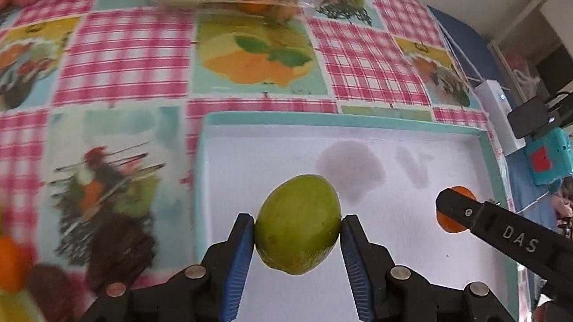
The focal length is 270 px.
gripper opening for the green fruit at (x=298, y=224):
3.5 centimeters
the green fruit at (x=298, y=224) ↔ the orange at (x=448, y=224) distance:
11.7 centimeters
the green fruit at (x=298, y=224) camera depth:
10.2 centimeters
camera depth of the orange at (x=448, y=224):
15.6 centimeters
